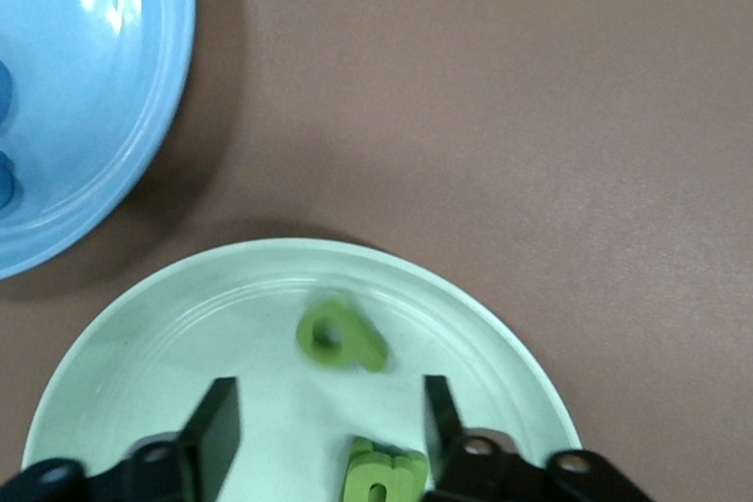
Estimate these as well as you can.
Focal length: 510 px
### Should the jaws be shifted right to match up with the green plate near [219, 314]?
no

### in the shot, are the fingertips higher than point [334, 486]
yes

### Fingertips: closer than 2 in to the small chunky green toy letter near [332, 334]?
yes

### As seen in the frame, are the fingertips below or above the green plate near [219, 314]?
below

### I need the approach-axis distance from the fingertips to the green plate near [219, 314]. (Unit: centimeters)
approx. 2.6 cm

